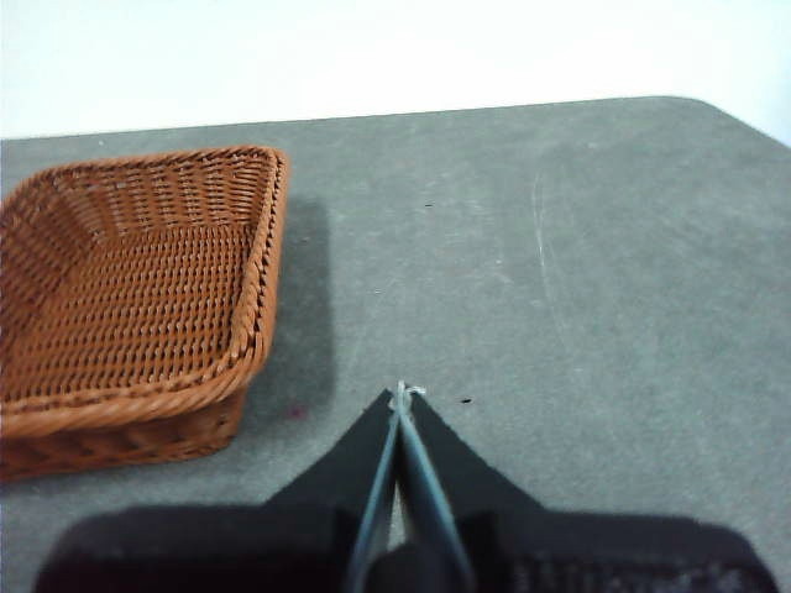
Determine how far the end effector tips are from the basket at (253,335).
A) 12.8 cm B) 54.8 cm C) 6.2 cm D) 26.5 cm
A)
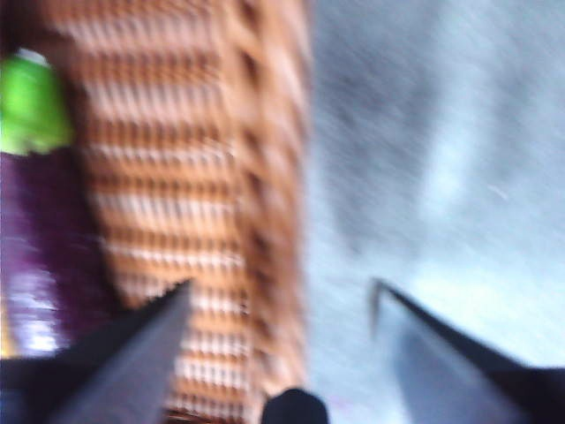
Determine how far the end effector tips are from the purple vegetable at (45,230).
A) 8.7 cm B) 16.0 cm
A)
